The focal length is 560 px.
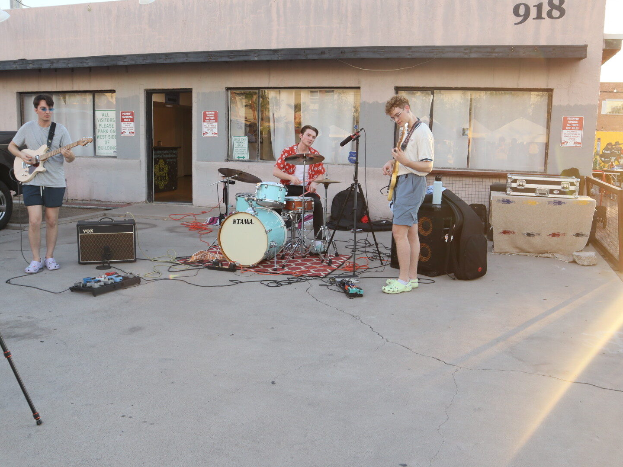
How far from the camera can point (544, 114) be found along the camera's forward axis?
34.0 ft

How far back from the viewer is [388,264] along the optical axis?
708cm

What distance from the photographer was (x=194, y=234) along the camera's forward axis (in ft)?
29.5

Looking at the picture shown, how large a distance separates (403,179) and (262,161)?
640 cm

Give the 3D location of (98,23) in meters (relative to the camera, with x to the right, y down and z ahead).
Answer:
(-4.68, -4.64, 12.40)

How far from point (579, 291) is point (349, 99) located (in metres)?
6.52

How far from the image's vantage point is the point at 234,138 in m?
11.9

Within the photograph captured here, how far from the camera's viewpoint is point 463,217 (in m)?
6.28

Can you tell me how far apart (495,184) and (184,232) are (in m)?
5.07

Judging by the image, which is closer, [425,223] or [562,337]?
[562,337]

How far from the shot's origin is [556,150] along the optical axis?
10191mm

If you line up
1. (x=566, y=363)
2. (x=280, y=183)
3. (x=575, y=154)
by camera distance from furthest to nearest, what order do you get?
1. (x=575, y=154)
2. (x=280, y=183)
3. (x=566, y=363)

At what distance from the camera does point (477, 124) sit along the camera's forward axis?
1068 centimetres

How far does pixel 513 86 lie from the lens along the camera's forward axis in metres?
10.3

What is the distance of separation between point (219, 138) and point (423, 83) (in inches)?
169

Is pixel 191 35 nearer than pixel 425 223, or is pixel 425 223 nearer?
pixel 425 223

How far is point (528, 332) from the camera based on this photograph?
4622 millimetres

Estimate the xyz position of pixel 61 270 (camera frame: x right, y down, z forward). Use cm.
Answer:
(-287, 42, 646)

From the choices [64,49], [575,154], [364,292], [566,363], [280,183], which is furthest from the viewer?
[64,49]

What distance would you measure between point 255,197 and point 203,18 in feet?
21.9

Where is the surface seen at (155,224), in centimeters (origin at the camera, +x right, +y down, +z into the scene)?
(-274, -16, 990)

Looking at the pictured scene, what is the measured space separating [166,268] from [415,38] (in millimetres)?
6690
